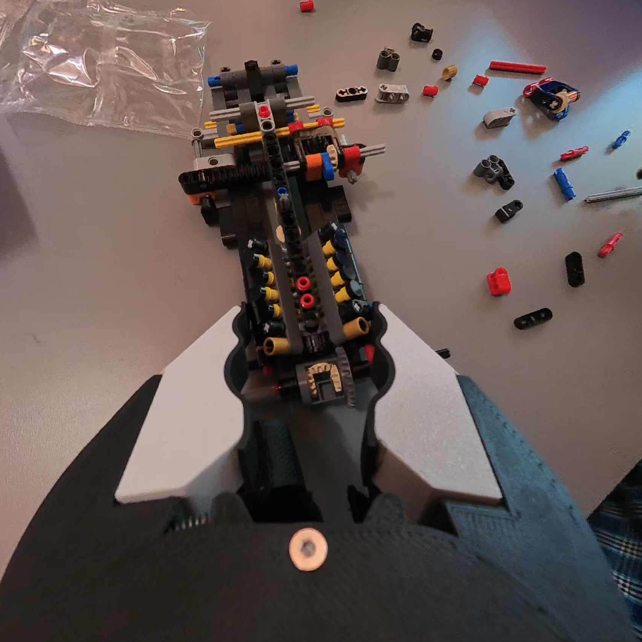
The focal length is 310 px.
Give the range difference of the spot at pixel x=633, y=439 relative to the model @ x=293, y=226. 24 mm.
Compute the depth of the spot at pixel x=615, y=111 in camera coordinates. 267 mm.
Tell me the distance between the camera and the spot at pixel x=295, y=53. 235 mm.
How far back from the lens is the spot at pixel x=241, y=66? 222 mm.
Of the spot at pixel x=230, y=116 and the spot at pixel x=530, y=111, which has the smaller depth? The spot at pixel x=230, y=116.
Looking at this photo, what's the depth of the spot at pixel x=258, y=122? 161 mm.
